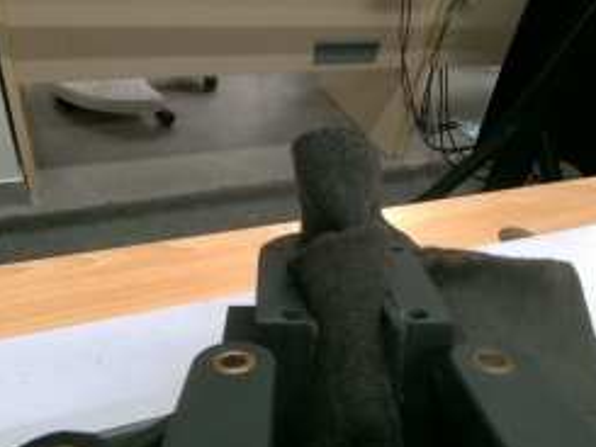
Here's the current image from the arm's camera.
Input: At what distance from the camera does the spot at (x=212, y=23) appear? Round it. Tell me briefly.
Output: The spot at (x=212, y=23) is at a depth of 1.33 m.
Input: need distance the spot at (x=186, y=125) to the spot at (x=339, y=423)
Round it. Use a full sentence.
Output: The actual distance between the spot at (x=186, y=125) and the spot at (x=339, y=423) is close to 1.81 m.
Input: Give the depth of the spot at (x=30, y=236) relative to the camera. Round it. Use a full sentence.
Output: From the viewpoint of this photo, the spot at (x=30, y=236) is 1.27 m away.
